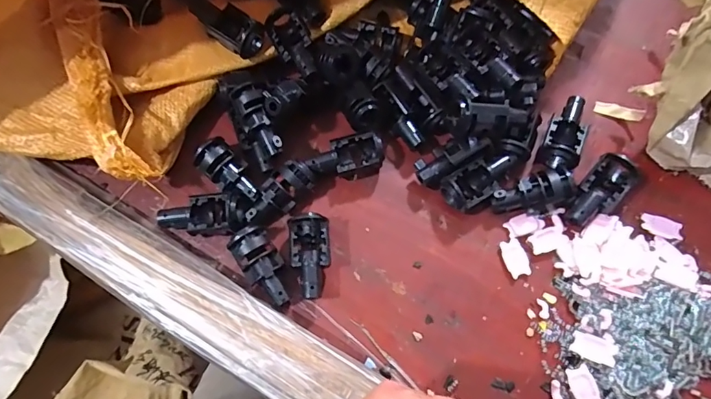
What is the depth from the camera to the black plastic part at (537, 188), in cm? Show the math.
Edges: (491, 209), (572, 178)
True size across the line of sight ≈ 5.7 cm
Apparent size = √((572 − 491)² + (209 − 178)²) = 87 px
Focal length ≈ 460 px
Distance from the camera = focal length × true size / apparent size = 460 × 5.7 / 87 = 30.1 cm
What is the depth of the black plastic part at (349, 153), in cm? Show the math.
Edges: (304, 163), (383, 144)
True size across the line of sight ≈ 5.6 cm
Apparent size = √((383 − 304)² + (163 − 144)²) = 81 px
Distance from the camera = focal length × true size / apparent size = 460 × 5.6 / 81 = 31.8 cm
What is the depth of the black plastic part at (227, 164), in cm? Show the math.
Edges: (201, 145), (254, 200)
True size across the line of sight ≈ 5.3 cm
Apparent size = √((254 − 201)² + (200 − 145)²) = 76 px
Distance from the camera = focal length × true size / apparent size = 460 × 5.3 / 76 = 32.1 cm
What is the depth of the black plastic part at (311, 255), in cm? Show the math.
Edges: (307, 212), (312, 299)
True size across the line of sight ≈ 5.6 cm
Apparent size = √((312 − 307)² + (299 − 212)²) = 87 px
Distance from the camera = focal length × true size / apparent size = 460 × 5.6 / 87 = 29.6 cm
